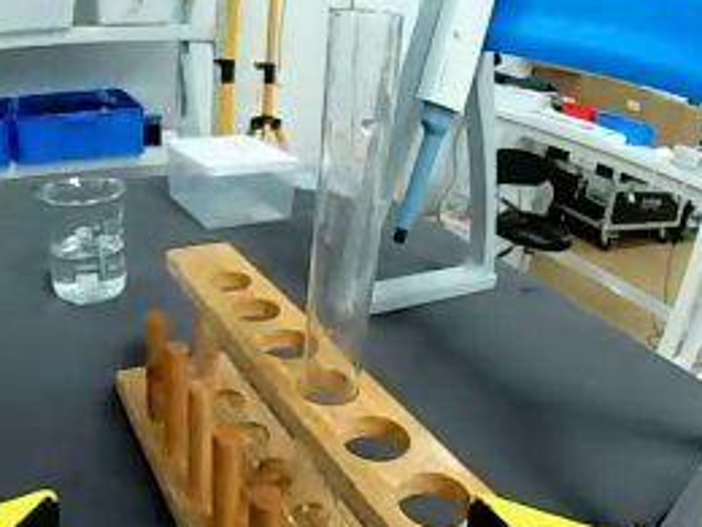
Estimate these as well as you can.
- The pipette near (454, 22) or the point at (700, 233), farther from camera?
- the point at (700, 233)
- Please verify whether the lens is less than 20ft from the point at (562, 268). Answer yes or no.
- yes
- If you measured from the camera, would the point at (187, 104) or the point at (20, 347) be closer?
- the point at (20, 347)
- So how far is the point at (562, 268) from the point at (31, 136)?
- 8.1ft
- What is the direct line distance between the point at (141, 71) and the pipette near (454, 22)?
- 7.0ft
